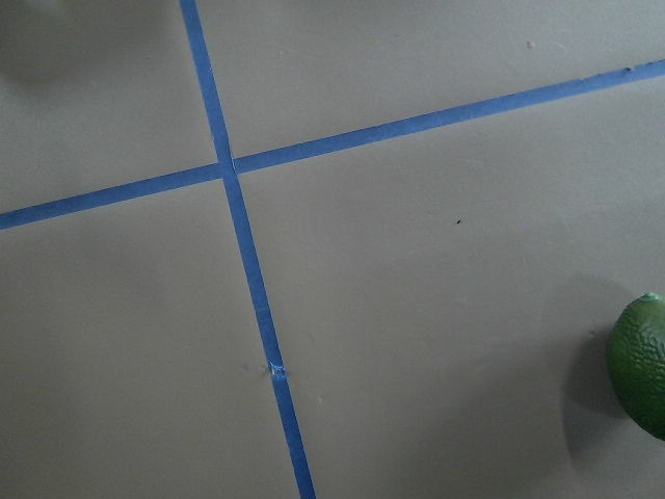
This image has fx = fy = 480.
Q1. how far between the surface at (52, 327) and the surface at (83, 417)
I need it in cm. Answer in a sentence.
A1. The vector from the surface at (52, 327) to the surface at (83, 417) has a length of 6.1 cm.

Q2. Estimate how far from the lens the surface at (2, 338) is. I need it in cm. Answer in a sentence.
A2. From the lens, the surface at (2, 338) is about 30.8 cm away.

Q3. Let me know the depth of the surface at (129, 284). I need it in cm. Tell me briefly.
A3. The surface at (129, 284) sits 30.8 cm from the camera.

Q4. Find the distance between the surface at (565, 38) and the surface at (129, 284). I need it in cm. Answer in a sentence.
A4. The real-world distance between the surface at (565, 38) and the surface at (129, 284) is approximately 31.8 cm.

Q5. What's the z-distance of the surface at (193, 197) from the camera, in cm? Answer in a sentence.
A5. The camera is separated from the surface at (193, 197) by 30.6 cm.

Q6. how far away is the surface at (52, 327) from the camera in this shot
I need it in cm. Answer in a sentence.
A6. Looking through the camera, the surface at (52, 327) is about 30.8 cm away.

